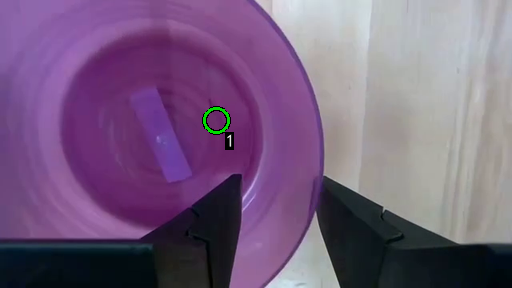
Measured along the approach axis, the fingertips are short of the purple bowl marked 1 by 0.9 inches.
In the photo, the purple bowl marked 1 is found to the left of the gripper.
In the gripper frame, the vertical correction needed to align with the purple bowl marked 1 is 1.0 inches up.
